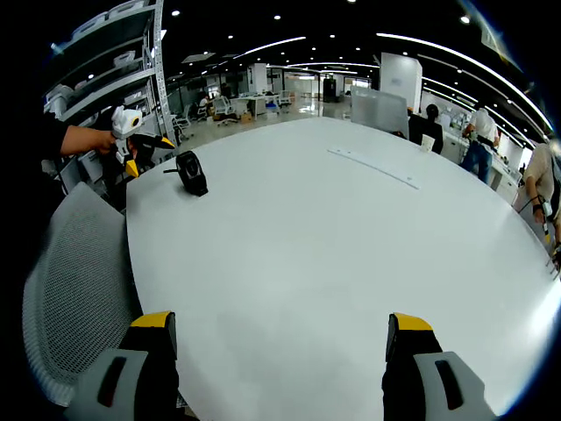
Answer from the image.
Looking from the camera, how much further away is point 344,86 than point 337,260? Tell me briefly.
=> It's 4.001 metres farther away.
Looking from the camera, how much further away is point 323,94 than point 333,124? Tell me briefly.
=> It's 3.551 metres farther away.
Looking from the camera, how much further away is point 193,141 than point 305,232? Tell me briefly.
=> It's 2.654 metres farther away.
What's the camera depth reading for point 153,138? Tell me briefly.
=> Approximately 0.354 metres.
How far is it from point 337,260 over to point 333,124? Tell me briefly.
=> Approximately 0.709 metres.
